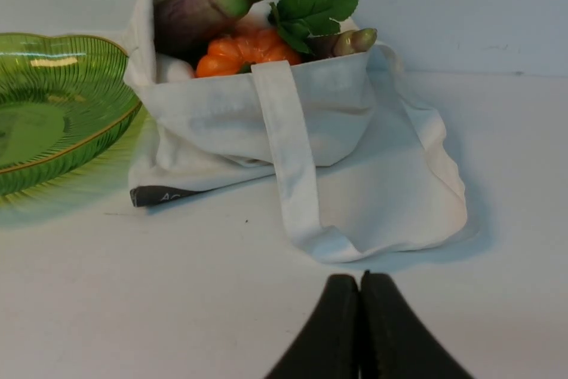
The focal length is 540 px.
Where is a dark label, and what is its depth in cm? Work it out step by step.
Location: (157, 194)
Edges: (131, 197), (202, 192)
Span in the image = √((202 − 131)² + (197 − 192)²) = 71 px
True span ≈ 4.8 cm
Depth = focal length × true span ÷ span in the image = 540 × 4.8 ÷ 71 = 36.5 cm
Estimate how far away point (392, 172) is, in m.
0.411
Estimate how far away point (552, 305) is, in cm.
31.0
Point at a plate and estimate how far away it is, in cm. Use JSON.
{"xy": [97, 140], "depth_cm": 38.2}
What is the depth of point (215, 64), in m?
0.393
